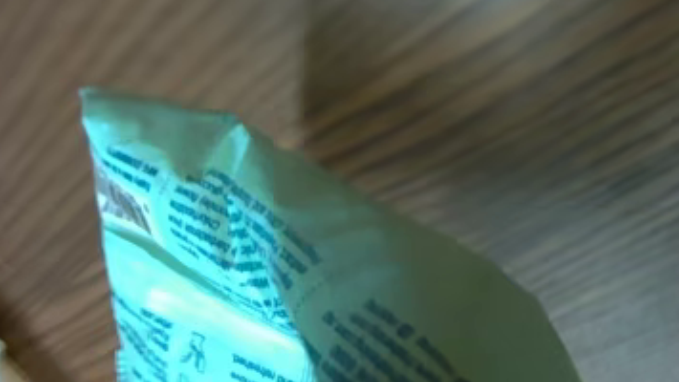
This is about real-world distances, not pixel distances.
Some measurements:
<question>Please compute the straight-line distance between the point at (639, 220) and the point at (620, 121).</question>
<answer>3cm</answer>
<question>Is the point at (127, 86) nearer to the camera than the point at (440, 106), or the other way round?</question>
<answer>The point at (440, 106)</answer>
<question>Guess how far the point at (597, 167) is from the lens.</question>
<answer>18cm</answer>
